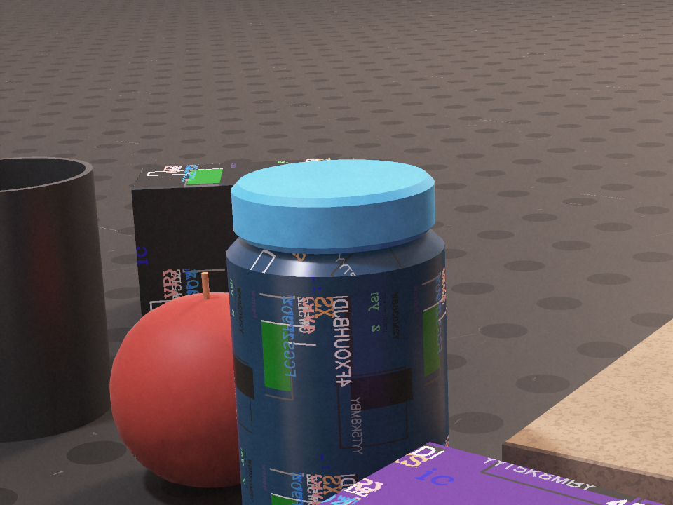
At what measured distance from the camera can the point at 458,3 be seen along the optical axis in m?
2.77

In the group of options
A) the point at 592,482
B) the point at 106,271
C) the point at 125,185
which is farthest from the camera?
the point at 125,185

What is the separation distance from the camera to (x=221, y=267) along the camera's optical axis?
2.327 feet

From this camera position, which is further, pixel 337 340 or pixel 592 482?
pixel 592 482

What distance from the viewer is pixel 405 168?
0.38m

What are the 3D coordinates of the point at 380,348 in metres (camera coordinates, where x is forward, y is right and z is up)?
(0.355, 0.012, -0.025)

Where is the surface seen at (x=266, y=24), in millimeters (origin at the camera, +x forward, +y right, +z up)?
(2478, -129, 420)

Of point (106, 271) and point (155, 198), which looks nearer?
point (155, 198)

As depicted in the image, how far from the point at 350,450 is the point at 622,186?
0.68 meters

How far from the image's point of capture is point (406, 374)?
0.36 metres

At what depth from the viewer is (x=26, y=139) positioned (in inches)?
52.19

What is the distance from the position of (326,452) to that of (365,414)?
1.5 centimetres

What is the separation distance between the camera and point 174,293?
0.71 metres

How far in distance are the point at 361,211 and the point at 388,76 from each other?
1.35 m

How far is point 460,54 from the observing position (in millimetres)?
1886

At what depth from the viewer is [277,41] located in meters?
2.17

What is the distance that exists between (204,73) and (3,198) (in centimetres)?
126.6
